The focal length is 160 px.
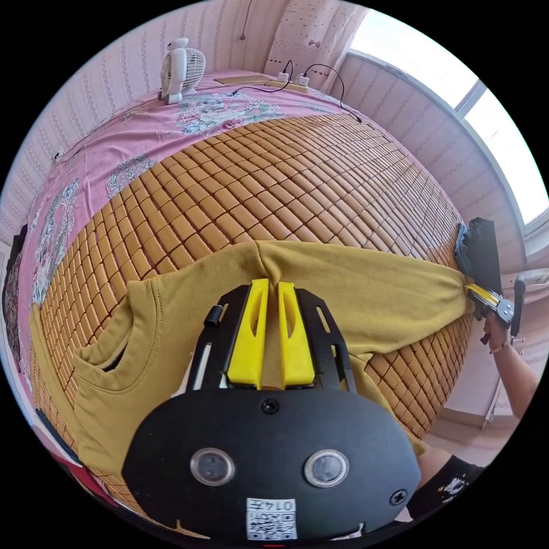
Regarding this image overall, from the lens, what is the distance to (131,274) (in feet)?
0.569

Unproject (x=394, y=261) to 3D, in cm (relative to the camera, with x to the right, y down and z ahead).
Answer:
(19.6, -3.0, 22.3)

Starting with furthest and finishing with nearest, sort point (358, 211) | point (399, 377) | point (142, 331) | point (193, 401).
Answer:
point (358, 211), point (399, 377), point (142, 331), point (193, 401)

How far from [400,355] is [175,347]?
32.5cm

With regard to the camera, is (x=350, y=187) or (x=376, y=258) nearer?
(x=376, y=258)

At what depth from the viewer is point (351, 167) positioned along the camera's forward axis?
295 millimetres

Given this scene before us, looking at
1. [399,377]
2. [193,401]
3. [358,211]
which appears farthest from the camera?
[358,211]

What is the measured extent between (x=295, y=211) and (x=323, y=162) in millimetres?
171

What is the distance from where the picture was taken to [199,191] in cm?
21.9

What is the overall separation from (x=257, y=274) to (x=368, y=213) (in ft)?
0.805

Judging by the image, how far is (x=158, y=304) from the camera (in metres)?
0.155

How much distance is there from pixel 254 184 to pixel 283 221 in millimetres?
86

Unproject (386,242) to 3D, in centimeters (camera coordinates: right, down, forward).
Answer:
(20.4, -6.9, 25.2)

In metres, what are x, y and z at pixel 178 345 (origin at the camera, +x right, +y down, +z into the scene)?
(-0.109, 0.073, 0.154)

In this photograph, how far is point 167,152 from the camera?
23.4cm

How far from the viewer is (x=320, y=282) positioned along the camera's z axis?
19.6 centimetres

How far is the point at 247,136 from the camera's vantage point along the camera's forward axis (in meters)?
0.272

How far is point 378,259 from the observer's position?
0.217 m

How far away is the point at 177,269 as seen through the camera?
0.185 metres

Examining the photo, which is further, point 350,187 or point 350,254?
point 350,187

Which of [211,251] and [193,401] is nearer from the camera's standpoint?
[193,401]

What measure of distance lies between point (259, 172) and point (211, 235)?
146 millimetres

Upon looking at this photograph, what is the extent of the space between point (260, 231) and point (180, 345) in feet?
0.577
